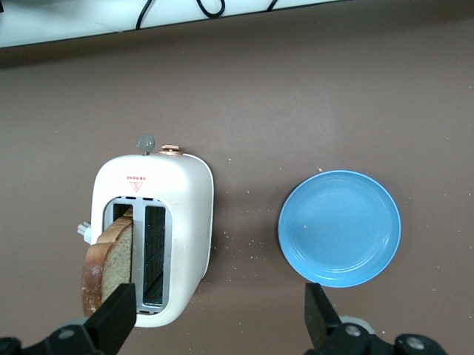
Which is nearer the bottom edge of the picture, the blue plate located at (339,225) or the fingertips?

The fingertips

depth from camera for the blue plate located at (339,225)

48.7 centimeters

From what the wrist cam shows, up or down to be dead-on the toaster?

Up

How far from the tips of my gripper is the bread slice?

18.4 centimeters

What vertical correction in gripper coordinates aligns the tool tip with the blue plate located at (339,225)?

4.3 centimeters down

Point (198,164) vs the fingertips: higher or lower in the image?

Higher

